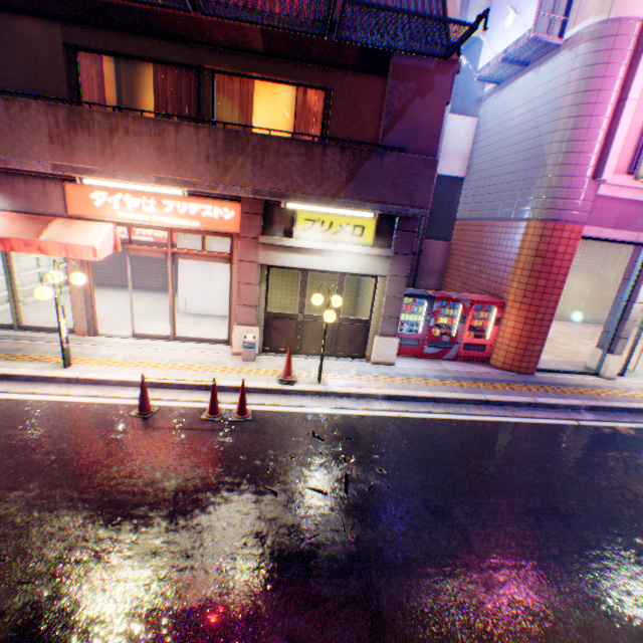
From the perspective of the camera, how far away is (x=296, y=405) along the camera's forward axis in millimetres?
7309

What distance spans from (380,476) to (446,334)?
19.6ft

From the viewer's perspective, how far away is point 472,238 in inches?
471

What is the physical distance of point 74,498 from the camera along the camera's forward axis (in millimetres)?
4453

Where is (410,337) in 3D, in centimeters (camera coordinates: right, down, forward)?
(276, 48, 998)

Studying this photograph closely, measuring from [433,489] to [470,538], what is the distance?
87cm

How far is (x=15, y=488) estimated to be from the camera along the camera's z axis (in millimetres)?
4500

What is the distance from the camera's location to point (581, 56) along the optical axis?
26.1ft

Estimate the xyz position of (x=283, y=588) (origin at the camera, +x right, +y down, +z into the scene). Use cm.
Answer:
(-43, 304, 366)

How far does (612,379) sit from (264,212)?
472 inches

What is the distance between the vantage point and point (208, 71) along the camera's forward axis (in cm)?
746

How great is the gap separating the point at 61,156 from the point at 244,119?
4.03 metres

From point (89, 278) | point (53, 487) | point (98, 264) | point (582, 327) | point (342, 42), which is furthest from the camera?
point (582, 327)

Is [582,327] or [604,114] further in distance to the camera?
[582,327]

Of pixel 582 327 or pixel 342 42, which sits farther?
pixel 582 327

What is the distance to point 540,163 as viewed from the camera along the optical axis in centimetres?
895

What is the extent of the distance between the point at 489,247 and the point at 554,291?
99.7 inches

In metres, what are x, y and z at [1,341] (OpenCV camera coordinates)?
(-8.23, 0.50, 8.27)

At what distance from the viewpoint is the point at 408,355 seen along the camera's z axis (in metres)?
10.2

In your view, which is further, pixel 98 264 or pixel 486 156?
pixel 98 264

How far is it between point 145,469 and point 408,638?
4181 mm

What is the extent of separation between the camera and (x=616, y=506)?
17.8ft

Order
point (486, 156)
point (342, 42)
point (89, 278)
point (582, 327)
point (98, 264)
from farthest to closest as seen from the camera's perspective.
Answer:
point (582, 327) > point (98, 264) > point (486, 156) > point (89, 278) > point (342, 42)
